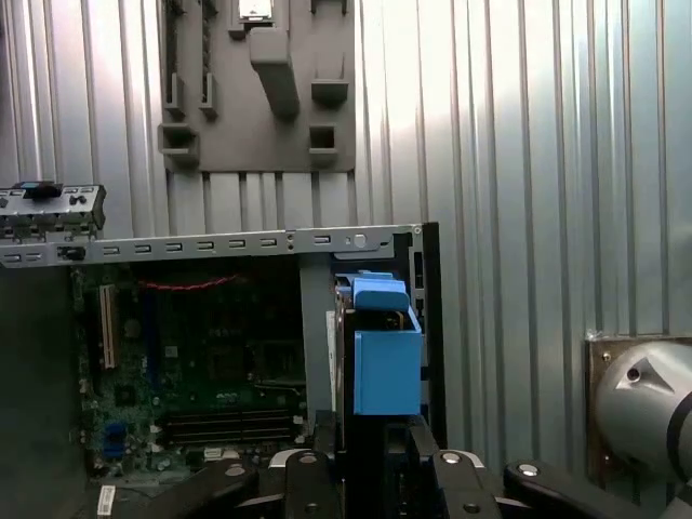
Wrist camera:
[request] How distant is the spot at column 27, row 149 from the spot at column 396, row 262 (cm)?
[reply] around 42.9 cm
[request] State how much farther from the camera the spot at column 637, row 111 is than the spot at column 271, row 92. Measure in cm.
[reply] around 7.9 cm
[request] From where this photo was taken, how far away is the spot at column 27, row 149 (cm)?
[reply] around 45.9 cm
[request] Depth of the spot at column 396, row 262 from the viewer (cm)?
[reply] around 30.9 cm
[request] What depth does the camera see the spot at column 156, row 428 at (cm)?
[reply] around 44.9 cm
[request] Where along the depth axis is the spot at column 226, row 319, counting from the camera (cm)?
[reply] around 45.2 cm
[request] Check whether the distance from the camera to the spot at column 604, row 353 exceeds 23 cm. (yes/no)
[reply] yes
